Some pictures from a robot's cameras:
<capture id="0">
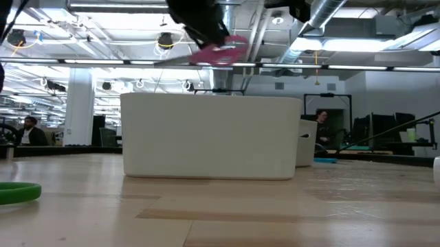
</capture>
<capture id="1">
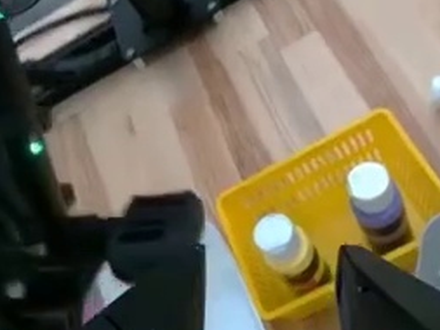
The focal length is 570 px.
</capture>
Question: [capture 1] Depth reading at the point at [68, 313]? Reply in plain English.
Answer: In camera coordinates, the point at [68, 313] has a depth of 10 inches.

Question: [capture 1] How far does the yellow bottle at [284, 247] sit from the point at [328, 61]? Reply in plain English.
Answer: The segment joining the point at [328, 61] and the yellow bottle at [284, 247] has a length of 10 inches.

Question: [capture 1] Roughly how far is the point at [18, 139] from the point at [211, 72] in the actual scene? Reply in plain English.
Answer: The straight-line distance between the point at [18, 139] and the point at [211, 72] is 16 inches.

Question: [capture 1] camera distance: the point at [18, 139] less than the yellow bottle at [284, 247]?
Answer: yes

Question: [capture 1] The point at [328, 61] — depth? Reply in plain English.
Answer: The point at [328, 61] has a depth from the camera of 22 inches.

